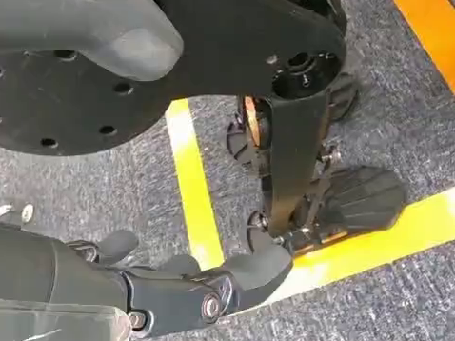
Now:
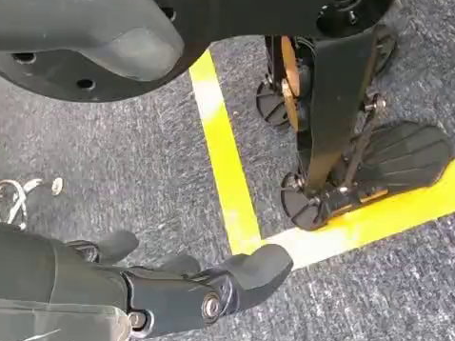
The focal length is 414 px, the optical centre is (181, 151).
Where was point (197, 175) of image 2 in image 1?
[167, 209]
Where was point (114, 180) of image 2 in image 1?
[85, 210]
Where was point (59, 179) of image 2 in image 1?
[30, 206]
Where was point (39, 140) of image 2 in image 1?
[12, 164]
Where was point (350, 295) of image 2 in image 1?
[311, 334]
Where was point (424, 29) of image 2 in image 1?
[383, 79]
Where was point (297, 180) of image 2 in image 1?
[262, 219]
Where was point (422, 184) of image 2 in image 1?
[378, 227]
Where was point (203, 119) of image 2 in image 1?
[175, 153]
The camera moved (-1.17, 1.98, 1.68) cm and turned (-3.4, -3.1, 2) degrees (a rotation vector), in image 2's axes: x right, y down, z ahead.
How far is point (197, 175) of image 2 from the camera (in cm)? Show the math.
Match in image 1: (167, 209)
Lens distortion: small
With the camera's turn undone = (167, 209) rotated by (3.4, 3.1, -2) degrees = (191, 184)
Parallax in y = 184 - 175 = 9 px, too small to triangulate
Depth by eye ~ 83.8 cm
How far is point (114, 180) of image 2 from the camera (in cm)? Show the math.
Match in image 1: (85, 210)
Lens distortion: small
With the camera's turn undone = (85, 210) rotated by (3.4, 3.1, -2) degrees = (111, 187)
Parallax in y = 187 - 180 = 7 px, too small to triangulate
Depth by eye ~ 99.5 cm
